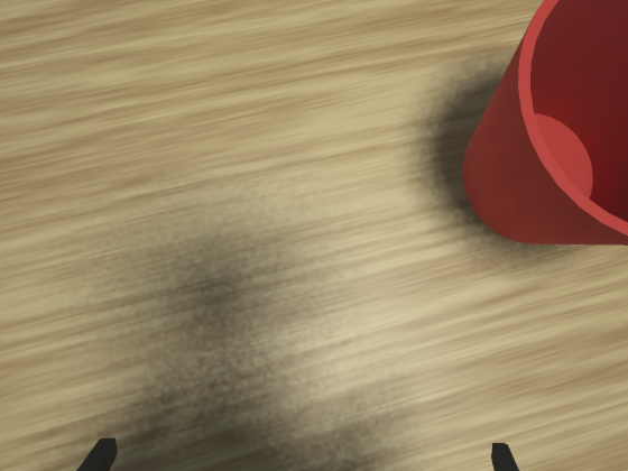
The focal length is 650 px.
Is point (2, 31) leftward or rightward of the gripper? That's left.
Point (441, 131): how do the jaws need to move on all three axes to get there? To get to point (441, 131): 41 millimetres to the right, 30 millimetres up and 139 millimetres forward.
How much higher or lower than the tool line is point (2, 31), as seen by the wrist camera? It's 67 millimetres up.
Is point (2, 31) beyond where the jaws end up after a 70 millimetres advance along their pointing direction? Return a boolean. True
